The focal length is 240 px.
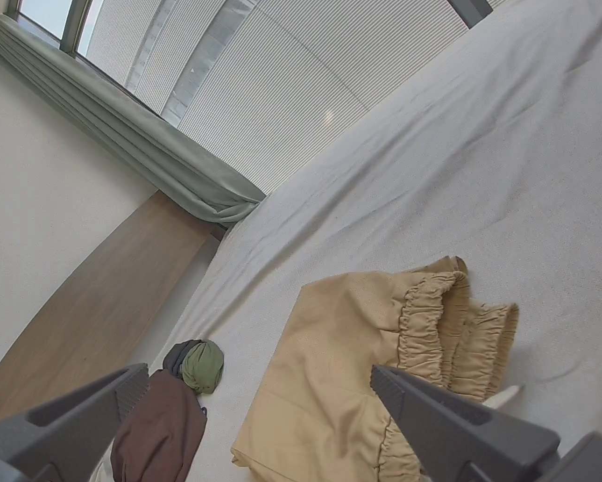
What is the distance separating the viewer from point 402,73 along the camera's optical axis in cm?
88.5

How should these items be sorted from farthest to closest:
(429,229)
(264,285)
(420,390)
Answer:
(264,285)
(429,229)
(420,390)

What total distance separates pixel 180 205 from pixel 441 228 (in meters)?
1.243

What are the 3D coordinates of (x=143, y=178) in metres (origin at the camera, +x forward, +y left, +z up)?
(1.189, 0.898, 0.373)

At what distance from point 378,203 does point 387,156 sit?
0.154 m

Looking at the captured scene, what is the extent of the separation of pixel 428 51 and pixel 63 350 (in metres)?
1.820

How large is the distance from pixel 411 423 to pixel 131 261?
1158mm

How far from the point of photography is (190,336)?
634mm

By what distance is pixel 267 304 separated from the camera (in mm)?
459

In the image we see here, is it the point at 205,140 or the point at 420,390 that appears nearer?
the point at 420,390

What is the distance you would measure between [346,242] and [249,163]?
3.244 feet

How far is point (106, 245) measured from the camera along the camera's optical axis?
0.857 m

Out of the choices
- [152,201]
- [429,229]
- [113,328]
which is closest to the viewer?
[429,229]

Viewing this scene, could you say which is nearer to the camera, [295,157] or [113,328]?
[113,328]

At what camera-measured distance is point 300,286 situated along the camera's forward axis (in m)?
0.416

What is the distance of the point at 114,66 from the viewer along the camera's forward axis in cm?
92.1

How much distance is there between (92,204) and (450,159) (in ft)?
4.514

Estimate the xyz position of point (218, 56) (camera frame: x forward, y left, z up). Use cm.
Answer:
(91.5, 34.7, 86.0)

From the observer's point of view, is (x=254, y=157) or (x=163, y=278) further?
(x=254, y=157)

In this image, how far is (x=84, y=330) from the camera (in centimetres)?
64.0

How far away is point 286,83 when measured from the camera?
3.209ft

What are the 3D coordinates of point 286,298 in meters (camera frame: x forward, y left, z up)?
(0.426, 0.025, -0.101)

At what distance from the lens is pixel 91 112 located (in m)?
0.909
